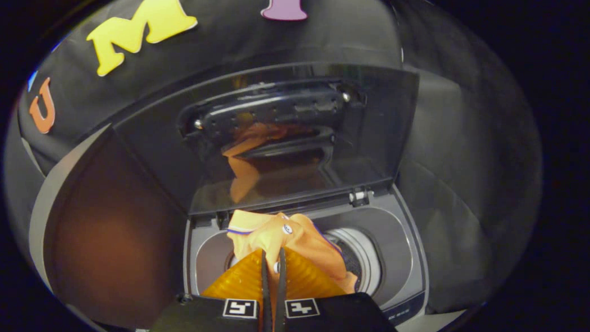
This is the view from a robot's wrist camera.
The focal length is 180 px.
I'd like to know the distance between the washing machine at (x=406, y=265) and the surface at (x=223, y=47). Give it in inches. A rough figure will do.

About 28 inches, straight-line.

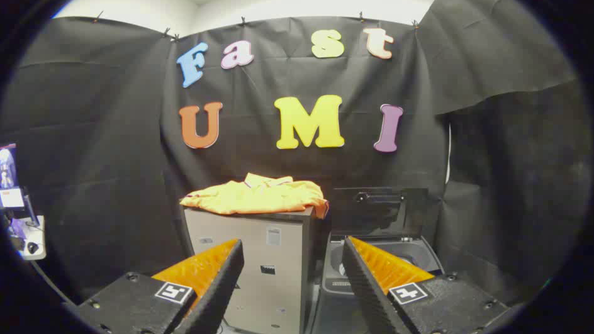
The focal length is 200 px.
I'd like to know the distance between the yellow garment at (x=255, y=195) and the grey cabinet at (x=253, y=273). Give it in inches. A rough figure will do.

About 11 inches, straight-line.

